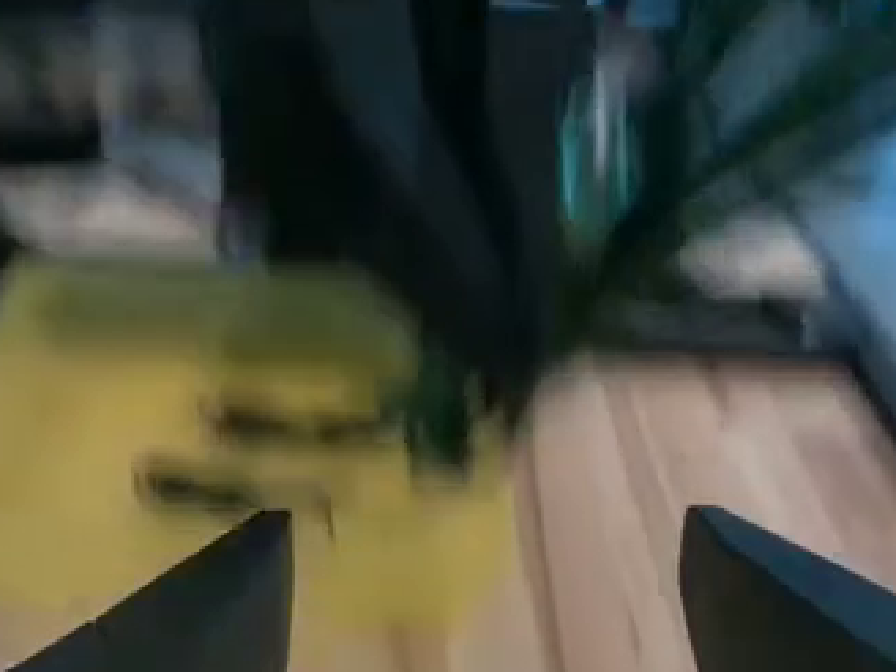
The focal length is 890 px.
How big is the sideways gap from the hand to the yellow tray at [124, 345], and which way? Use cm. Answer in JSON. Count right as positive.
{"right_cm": -18}

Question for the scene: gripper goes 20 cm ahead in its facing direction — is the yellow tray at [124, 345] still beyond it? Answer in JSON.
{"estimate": true}

